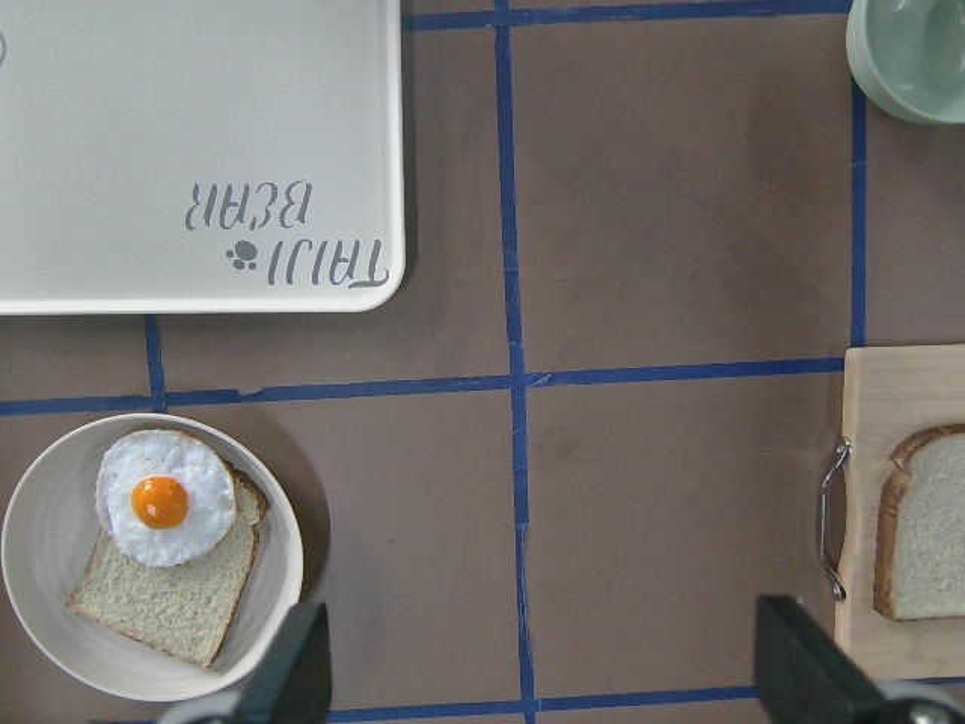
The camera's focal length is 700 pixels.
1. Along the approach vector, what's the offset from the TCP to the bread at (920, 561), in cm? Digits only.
30.4
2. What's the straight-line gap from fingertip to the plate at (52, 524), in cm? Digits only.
44.5
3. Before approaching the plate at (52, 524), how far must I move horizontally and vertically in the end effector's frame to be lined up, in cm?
30.9 left, then 8.1 down
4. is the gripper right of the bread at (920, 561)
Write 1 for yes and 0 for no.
0
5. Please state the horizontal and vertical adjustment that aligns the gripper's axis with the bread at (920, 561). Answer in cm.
28.3 right, then 10.7 down
